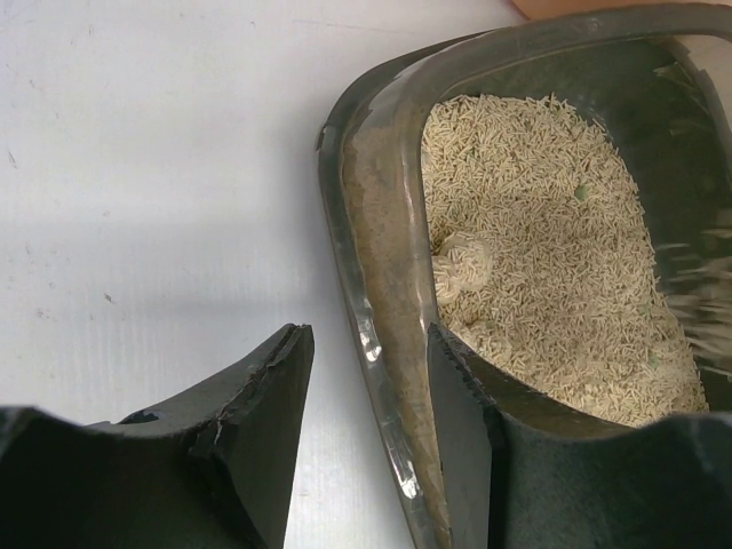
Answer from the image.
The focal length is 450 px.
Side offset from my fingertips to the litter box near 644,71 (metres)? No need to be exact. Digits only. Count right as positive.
+0.18

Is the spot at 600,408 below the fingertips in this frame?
yes

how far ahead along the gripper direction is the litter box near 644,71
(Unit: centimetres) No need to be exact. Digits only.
20

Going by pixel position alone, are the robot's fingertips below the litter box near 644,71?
yes

